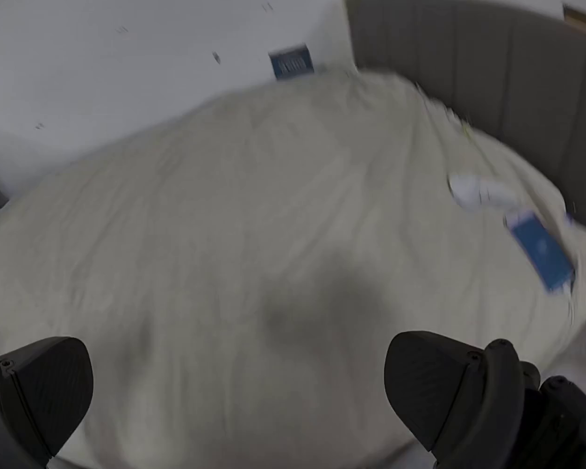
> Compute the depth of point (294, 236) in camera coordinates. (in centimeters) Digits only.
41.3
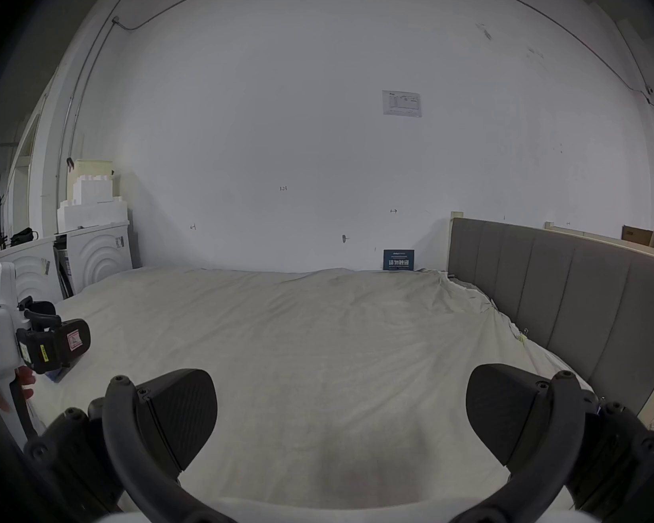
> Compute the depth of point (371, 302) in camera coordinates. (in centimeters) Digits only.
78.2
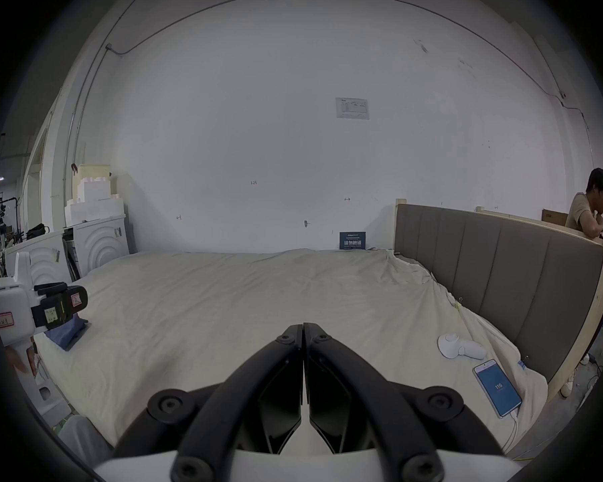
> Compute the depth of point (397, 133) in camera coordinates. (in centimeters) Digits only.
106.0
